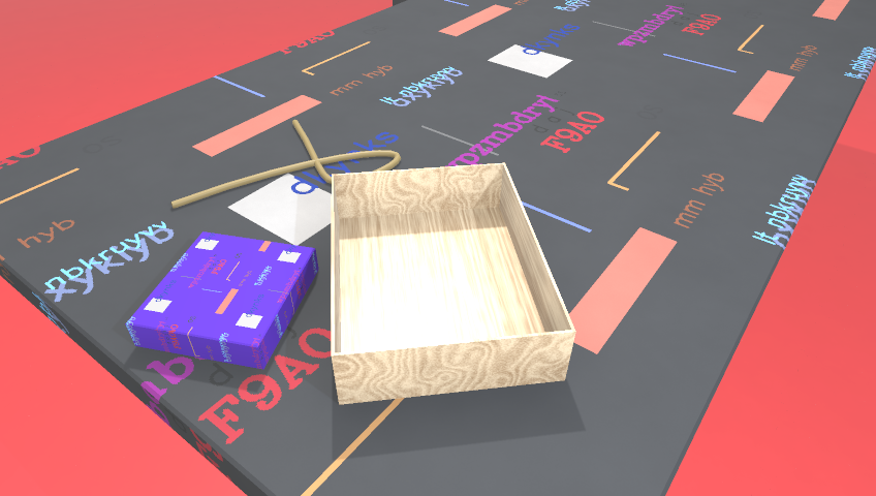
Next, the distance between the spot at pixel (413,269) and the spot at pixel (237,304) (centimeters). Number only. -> 11.5
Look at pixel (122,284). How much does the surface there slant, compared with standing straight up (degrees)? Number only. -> 90
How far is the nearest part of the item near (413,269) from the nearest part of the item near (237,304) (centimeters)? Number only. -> 1.2
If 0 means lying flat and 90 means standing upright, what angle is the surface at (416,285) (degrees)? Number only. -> 0
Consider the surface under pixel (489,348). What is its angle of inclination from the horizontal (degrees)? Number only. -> 90
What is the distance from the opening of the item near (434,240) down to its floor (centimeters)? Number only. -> 3.8
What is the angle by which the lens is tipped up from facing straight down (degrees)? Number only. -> 50
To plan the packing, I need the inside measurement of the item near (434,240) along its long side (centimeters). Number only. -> 16.2
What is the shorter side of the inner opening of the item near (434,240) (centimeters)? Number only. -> 12.2
